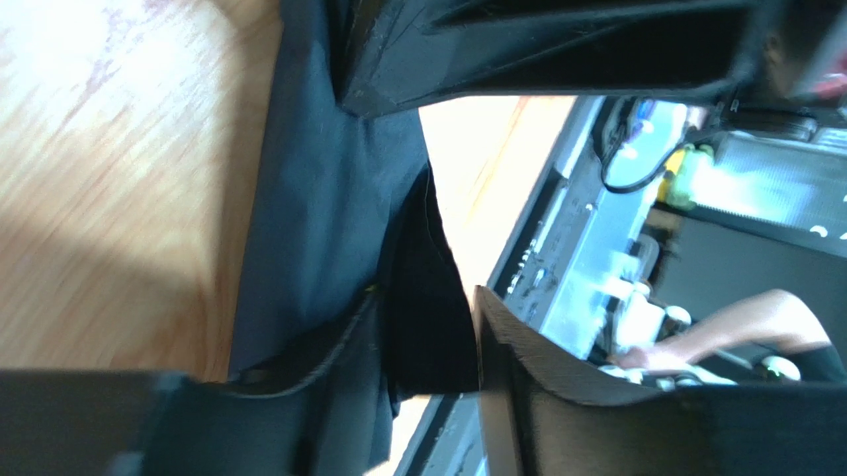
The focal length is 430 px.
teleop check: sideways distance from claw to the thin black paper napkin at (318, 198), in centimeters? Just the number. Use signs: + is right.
-2.7
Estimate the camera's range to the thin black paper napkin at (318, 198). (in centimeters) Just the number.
10.7
